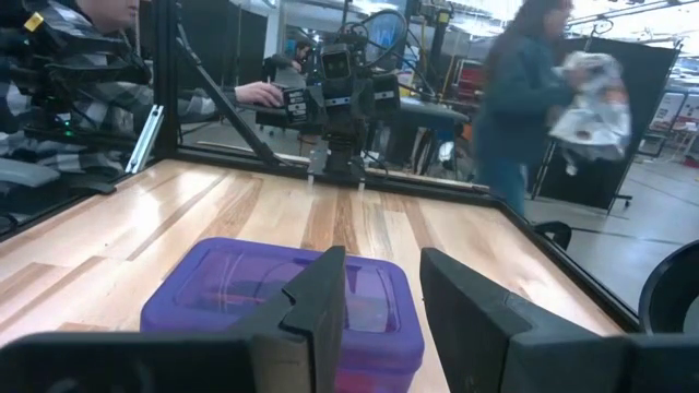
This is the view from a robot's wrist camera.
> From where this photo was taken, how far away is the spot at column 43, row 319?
300 millimetres
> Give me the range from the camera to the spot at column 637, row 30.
3434 millimetres
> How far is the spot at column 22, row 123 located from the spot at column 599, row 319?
1050 millimetres
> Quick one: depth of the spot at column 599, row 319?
439 millimetres
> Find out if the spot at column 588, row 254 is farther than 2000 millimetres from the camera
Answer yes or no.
Yes
